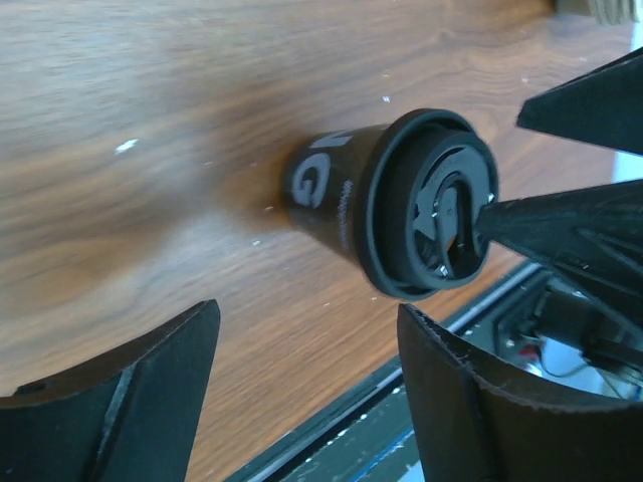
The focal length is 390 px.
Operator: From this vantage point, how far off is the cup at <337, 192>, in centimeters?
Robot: In camera coordinates, the cup at <337, 192> has a depth of 18.2 centimeters.
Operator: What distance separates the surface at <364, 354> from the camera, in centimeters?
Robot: The estimated depth of the surface at <364, 354> from the camera is 32.9 centimeters.
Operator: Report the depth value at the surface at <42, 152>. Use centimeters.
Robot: Seen from the camera, the surface at <42, 152> lies at a depth of 16.6 centimeters.
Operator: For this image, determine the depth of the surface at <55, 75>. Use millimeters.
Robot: The distance between the lens and the surface at <55, 75> is 162 millimeters.
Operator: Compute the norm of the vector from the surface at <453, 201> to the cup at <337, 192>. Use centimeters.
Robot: The distance of the surface at <453, 201> from the cup at <337, 192> is about 5.3 centimeters.
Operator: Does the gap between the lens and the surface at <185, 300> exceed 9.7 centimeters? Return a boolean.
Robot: true
